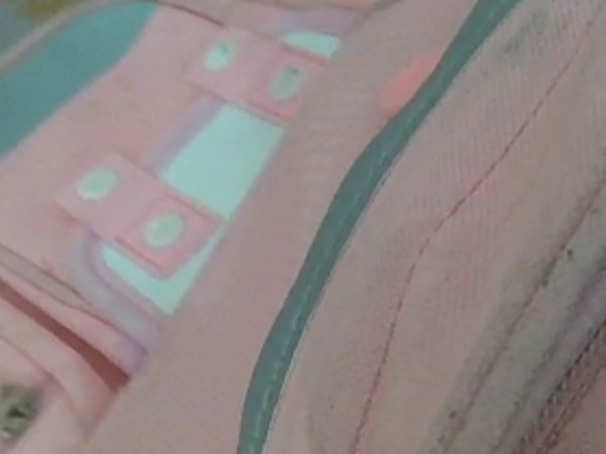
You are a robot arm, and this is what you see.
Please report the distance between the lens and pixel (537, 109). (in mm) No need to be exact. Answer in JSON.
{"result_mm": 112}
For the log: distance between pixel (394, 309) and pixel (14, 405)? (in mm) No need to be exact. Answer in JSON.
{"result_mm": 164}
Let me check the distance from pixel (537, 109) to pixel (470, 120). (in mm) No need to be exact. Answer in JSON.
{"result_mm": 11}
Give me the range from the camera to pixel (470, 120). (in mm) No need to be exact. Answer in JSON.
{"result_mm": 120}
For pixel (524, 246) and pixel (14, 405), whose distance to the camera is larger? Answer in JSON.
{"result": "pixel (14, 405)"}
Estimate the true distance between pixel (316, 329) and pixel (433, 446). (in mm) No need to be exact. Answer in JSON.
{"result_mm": 42}
